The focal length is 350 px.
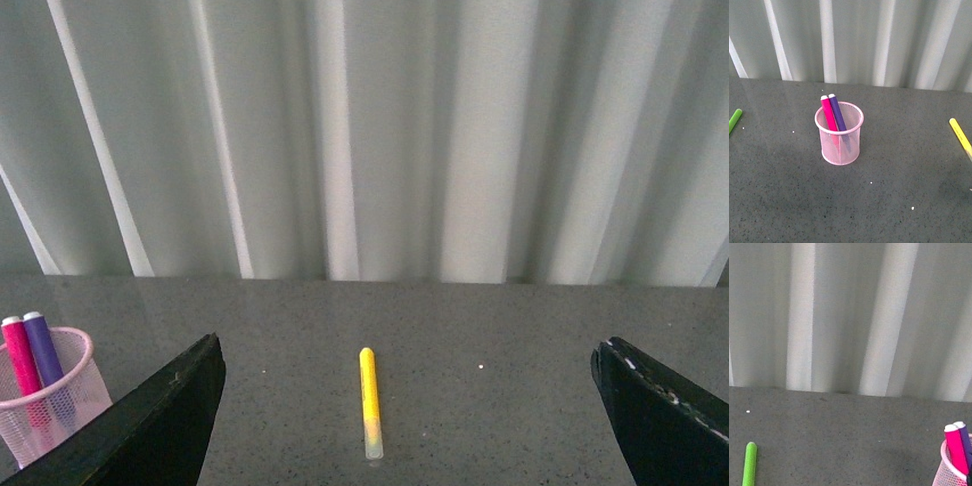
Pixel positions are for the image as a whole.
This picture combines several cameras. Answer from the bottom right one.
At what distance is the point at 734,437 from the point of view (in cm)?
51.8

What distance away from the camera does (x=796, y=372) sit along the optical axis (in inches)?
25.63

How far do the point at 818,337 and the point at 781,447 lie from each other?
0.20m

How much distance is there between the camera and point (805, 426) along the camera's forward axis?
56.8 centimetres

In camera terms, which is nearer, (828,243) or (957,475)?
(957,475)

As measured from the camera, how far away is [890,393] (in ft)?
2.26

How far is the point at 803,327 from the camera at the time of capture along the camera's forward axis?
601 mm

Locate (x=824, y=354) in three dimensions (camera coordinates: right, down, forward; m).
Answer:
(-0.048, -0.018, 0.636)

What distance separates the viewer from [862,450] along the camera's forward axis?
534 millimetres

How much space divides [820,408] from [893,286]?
0.786 feet

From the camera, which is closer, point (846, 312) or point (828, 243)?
point (828, 243)

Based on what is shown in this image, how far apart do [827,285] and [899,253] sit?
12.0 centimetres

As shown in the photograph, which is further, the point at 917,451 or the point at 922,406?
the point at 922,406

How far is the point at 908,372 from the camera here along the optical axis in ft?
2.27

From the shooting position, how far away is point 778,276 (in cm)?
59.2

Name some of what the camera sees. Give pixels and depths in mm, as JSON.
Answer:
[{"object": "green marker", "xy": [748, 482], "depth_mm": 426}]

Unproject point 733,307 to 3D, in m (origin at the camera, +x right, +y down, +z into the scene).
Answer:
(-0.200, -0.099, 0.582)

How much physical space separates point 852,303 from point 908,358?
0.483ft
